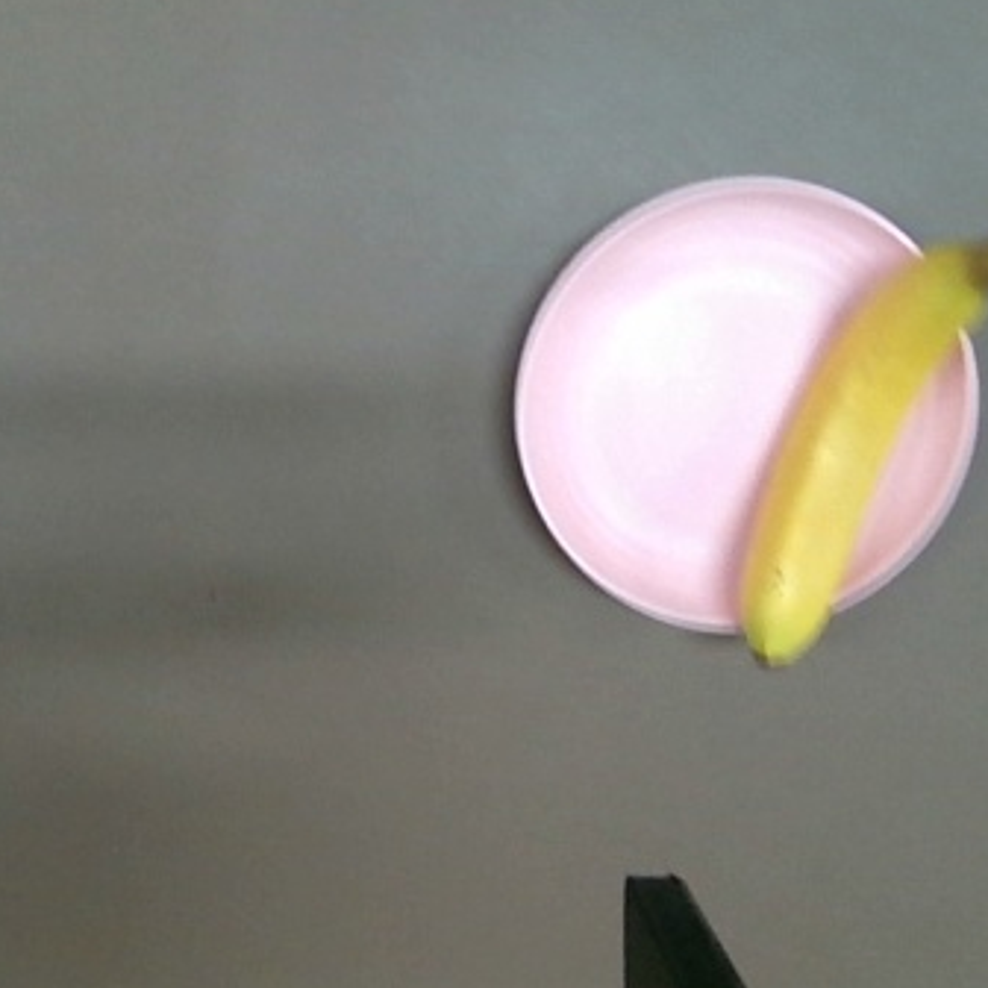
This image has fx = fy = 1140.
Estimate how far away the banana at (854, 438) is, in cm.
45.2
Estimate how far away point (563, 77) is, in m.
0.50
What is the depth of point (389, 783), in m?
0.56
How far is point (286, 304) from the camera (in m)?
0.52
